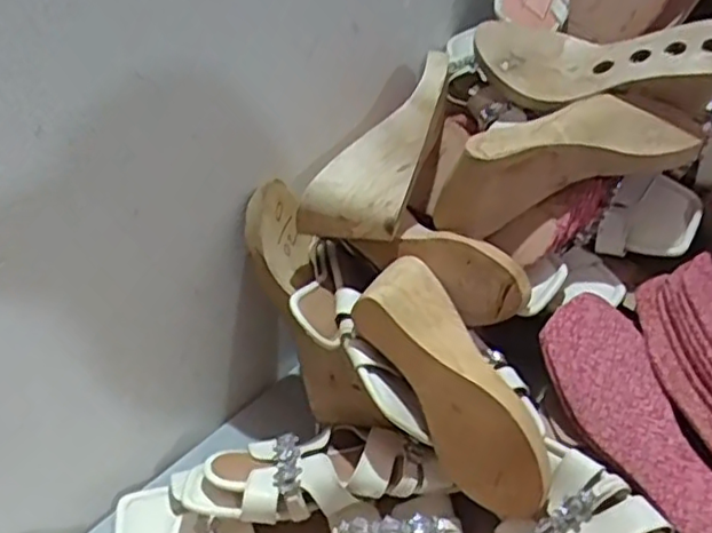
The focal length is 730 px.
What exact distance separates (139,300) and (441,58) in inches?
13.15

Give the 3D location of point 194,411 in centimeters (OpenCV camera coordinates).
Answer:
(-15.6, 13.9, 69.9)

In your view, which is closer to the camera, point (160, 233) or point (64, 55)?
point (64, 55)

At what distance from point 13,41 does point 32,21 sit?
18mm

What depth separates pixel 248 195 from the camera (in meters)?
0.643

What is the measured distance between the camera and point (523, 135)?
57.6 centimetres

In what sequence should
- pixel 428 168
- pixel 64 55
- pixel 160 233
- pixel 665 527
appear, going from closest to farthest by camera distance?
1. pixel 64 55
2. pixel 665 527
3. pixel 160 233
4. pixel 428 168

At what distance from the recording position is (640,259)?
24.78 inches

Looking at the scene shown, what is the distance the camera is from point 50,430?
1.869 feet

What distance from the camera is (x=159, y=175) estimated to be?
56.2 centimetres

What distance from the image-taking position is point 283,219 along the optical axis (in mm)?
655

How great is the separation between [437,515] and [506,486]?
0.248 ft

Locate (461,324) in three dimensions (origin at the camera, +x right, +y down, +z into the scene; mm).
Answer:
(85, 47, 586)

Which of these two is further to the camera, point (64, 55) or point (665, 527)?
point (665, 527)

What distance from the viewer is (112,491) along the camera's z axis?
0.643 m

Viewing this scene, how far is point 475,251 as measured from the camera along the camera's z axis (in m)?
0.597

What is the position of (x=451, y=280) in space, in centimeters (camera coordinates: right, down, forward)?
(8.0, 1.2, 60.6)

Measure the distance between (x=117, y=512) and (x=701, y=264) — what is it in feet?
1.766

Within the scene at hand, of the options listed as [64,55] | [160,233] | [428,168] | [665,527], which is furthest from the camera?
[428,168]

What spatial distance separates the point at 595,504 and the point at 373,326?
0.686ft

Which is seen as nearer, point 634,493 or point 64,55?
point 64,55

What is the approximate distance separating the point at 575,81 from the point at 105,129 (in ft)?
1.289

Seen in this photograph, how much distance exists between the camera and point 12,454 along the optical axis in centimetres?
55.2
